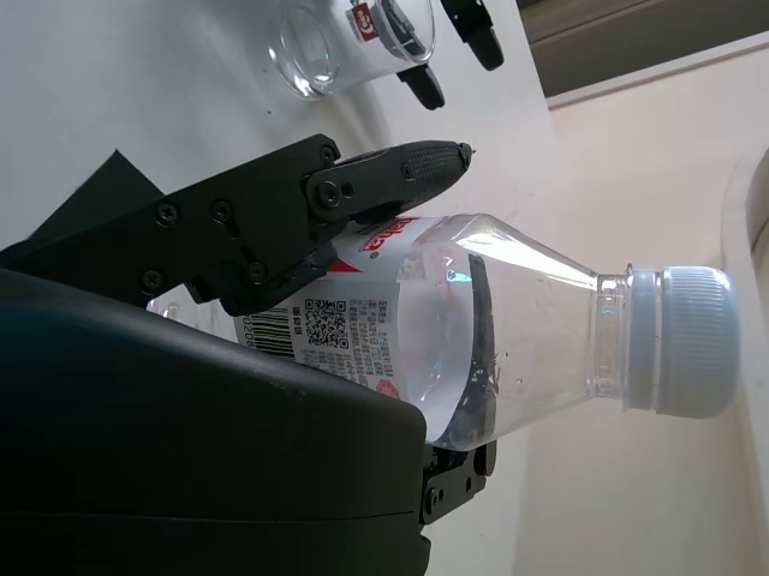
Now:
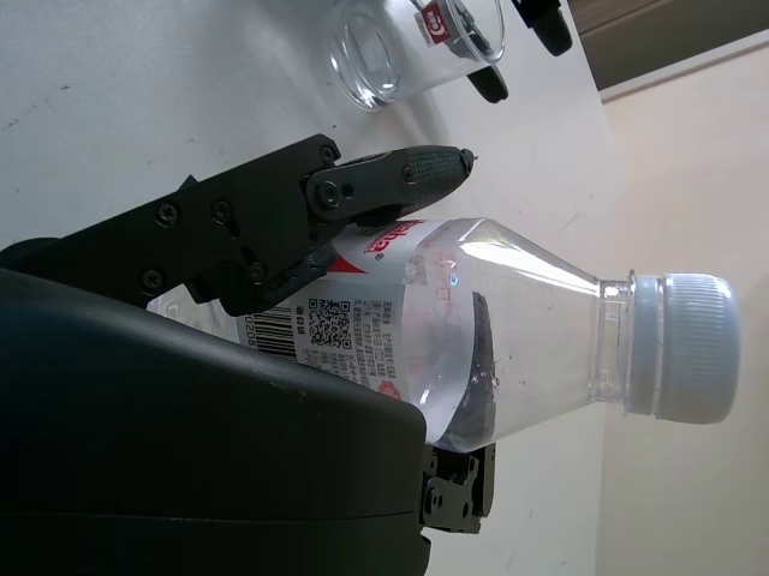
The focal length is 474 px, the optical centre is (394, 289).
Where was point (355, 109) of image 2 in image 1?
[291, 98]
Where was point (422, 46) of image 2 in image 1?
[355, 41]
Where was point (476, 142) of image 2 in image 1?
[416, 136]
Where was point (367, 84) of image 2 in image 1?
[303, 75]
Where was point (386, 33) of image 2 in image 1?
[322, 27]
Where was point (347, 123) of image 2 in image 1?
[283, 110]
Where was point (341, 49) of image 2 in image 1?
[279, 40]
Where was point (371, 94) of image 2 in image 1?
[309, 84]
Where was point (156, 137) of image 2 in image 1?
[84, 113]
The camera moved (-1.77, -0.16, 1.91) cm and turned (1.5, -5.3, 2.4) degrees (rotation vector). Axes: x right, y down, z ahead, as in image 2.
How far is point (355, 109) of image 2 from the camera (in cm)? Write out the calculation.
In image 1: (291, 98)
Lens distortion: small
Corrected for the turn = (291, 98) rotated by (-1.5, 5.3, -2.4) degrees = (330, 119)
Shift in x = 330 − 355 = -25 px
Pixels from centre = 330 − 394 = -64 px
Depth = (focal length × move right − pixels from centre × move ahead) ÷ shift = (474 × (-1.77) − (-64) × 1.91) ÷ (-25) = (-838.98 − (-122.24)) ÷ (-25) = -716.74 ÷ (-25) = 28.7 cm
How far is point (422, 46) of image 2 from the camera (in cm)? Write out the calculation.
In image 1: (355, 41)
Lens distortion: small
Corrected for the turn = (355, 41) rotated by (-1.5, 5.3, -2.4) degrees = (389, 59)
Shift in x = 389 − 422 = -33 px
Pixels from centre = 389 − 394 = -5 px
Depth = (focal length × move right − pixels from centre × move ahead) ÷ shift = (474 × (-1.77) − (-5) × 1.91) ÷ (-33) = (-838.98 − (-9.55)) ÷ (-33) = -829.43 ÷ (-33) = 25.1 cm
